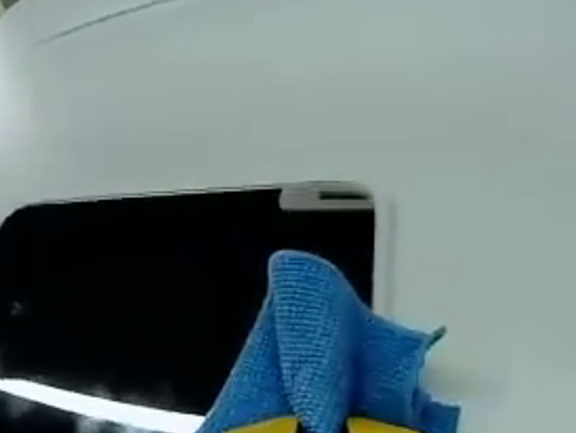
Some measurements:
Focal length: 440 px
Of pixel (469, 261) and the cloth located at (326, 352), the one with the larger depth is pixel (469, 261).
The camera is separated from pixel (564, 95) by 21 cm.
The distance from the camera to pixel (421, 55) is 26 cm.
